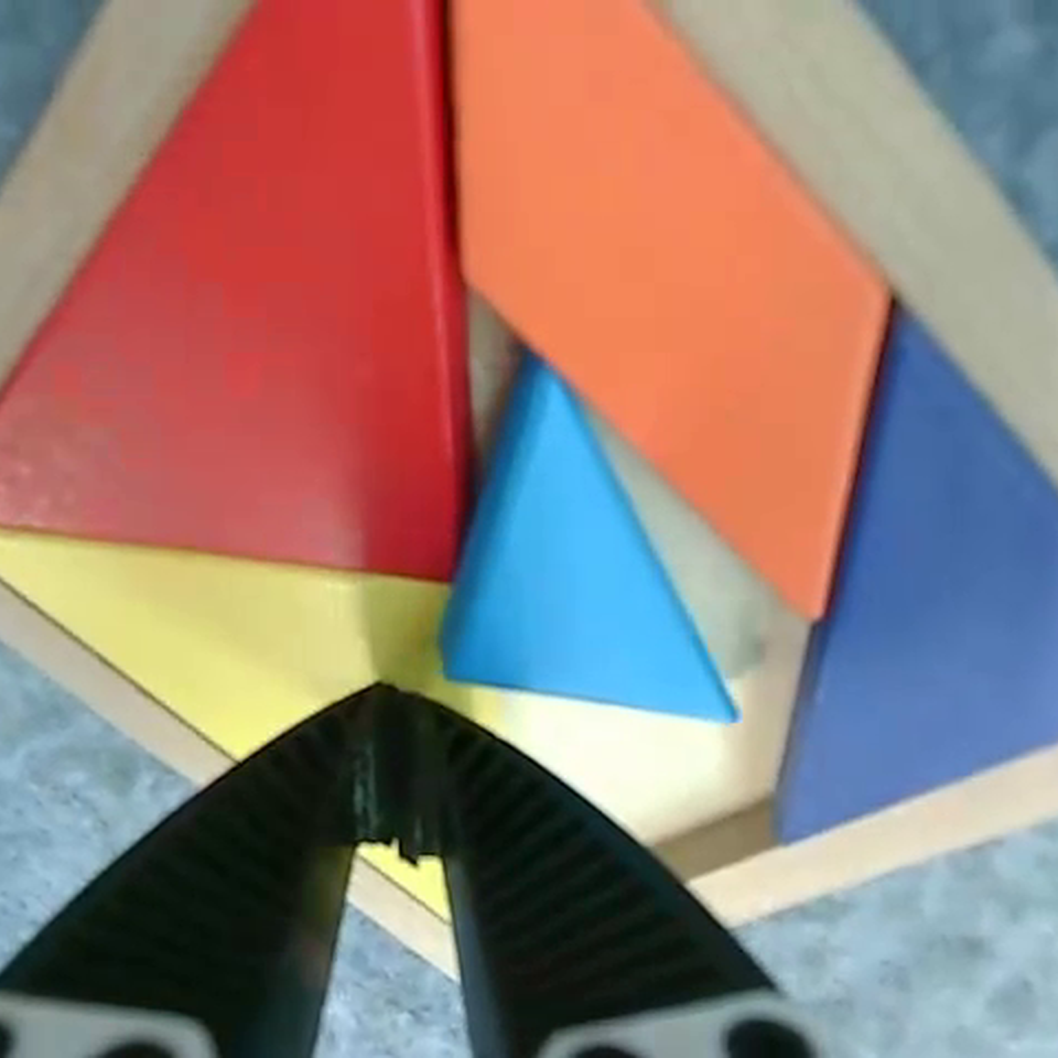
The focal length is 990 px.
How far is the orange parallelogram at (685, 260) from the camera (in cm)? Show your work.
True size ≈ 2.5 cm
Opposite edges: (562, 374), (785, 170)
Apparent size = √((785 − 562)² + (374 − 170)²) = 302 px
Depth = focal length × true size / apparent size = 990 × 2.5 / 302 = 8.2 cm
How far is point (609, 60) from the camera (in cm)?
7.6
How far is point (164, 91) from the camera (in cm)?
8.5
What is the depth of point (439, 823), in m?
0.108
